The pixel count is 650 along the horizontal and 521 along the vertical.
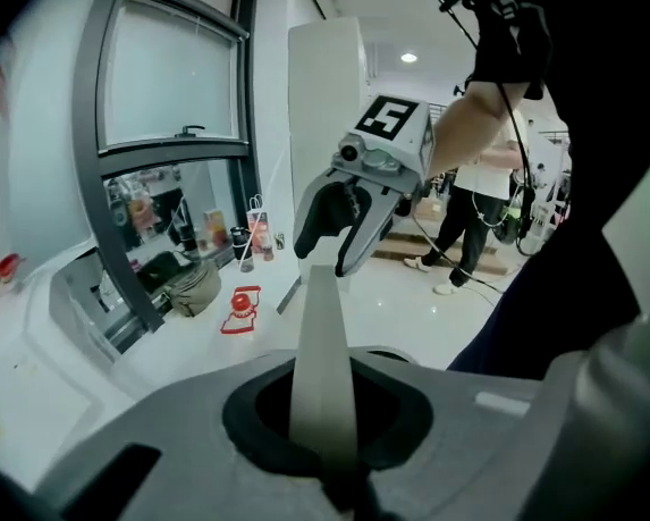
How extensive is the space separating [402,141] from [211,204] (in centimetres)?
134.3

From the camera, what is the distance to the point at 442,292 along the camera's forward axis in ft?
4.018

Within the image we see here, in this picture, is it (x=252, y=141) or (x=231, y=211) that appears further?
(x=231, y=211)

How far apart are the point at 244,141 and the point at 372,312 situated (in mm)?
1445

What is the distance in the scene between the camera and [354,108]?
0.749 meters

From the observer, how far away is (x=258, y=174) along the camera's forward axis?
1078 millimetres

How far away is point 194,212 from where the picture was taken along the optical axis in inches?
37.57

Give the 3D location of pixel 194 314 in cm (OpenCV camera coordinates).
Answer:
(-55.7, 23.1, 60.5)

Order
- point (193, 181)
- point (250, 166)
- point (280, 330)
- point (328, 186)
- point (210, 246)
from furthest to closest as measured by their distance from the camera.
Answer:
point (210, 246) → point (250, 166) → point (193, 181) → point (280, 330) → point (328, 186)

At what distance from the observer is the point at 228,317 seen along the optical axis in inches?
20.83

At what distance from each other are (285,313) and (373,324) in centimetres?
61.1

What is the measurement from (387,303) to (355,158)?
1208 millimetres

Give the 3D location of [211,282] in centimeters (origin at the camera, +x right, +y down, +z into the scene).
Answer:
(-51.6, 9.7, 68.9)

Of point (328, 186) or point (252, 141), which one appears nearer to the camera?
point (328, 186)

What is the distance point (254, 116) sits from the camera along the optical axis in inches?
35.18

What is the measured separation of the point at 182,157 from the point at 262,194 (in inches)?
23.80

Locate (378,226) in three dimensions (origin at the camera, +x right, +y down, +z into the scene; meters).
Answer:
(0.048, -0.031, 0.150)

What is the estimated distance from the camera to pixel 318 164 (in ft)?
3.142

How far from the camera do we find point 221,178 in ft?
3.466

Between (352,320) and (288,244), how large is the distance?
2.276ft

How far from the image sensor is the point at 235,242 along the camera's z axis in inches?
32.31

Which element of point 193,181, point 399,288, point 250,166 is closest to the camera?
point 193,181

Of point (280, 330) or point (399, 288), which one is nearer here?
point (280, 330)
